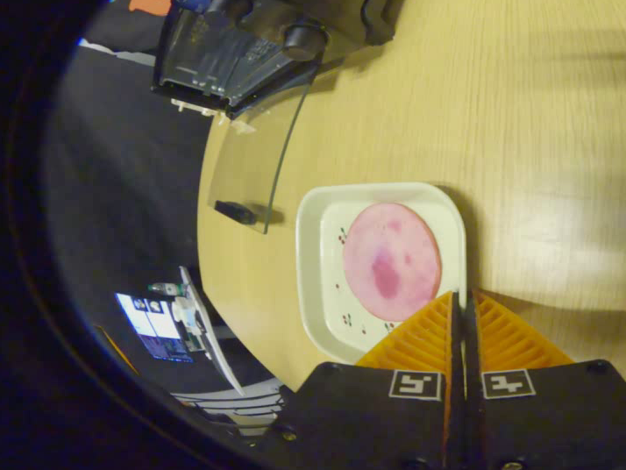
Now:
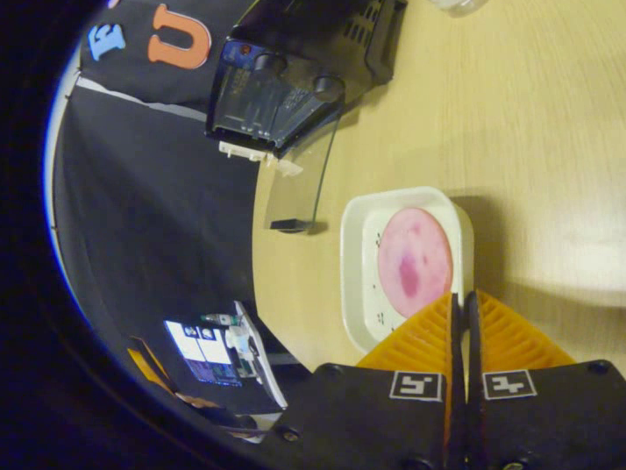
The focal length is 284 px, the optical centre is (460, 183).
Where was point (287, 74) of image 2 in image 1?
[252, 21]
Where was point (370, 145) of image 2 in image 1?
[348, 124]
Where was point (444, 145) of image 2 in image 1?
[465, 148]
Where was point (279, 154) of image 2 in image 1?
[232, 114]
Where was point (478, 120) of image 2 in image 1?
[521, 125]
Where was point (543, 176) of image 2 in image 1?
[605, 223]
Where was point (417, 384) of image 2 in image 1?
on the gripper
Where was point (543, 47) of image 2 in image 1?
[621, 50]
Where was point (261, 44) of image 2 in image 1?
out of view
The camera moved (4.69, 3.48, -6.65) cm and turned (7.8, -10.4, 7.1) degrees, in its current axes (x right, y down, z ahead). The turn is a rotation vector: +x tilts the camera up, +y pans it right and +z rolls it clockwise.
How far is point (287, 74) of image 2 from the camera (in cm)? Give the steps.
Same point in image 1: (252, 21)
Lens distortion: too large to triangulate
Estimated depth ≈ 24.4 cm
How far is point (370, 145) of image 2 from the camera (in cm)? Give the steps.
Same point in image 1: (348, 124)
Lens distortion: too large to triangulate
Estimated depth ≈ 32.2 cm
